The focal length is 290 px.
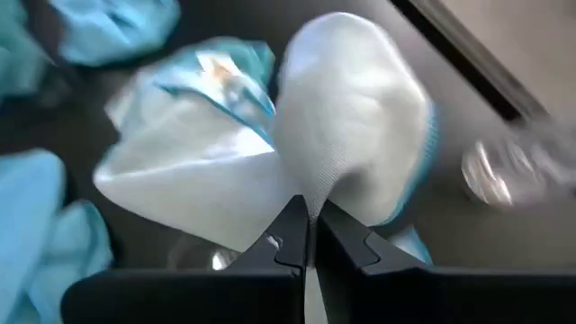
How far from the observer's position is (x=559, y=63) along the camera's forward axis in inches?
61.11

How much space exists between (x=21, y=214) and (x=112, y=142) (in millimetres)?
125

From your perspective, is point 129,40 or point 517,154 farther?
point 129,40

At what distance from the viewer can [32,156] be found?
13.93 inches

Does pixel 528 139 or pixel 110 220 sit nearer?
pixel 528 139

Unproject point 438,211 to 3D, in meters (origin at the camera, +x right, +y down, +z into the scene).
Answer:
(0.202, 0.068, 0.386)

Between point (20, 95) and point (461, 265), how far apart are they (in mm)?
624

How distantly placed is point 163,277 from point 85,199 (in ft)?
1.334

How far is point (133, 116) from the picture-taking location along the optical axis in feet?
1.049

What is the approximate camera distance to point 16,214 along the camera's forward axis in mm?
316

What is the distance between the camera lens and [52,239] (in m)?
0.313

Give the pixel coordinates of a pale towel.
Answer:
(346,117)

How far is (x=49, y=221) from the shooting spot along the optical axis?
1.039 ft

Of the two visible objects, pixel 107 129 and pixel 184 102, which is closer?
pixel 184 102

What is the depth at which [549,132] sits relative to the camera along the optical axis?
292 mm

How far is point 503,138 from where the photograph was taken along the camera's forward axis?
0.348m

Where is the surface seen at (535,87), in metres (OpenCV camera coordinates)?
(1.279, -0.373, 1.491)

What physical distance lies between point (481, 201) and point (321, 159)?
394 mm
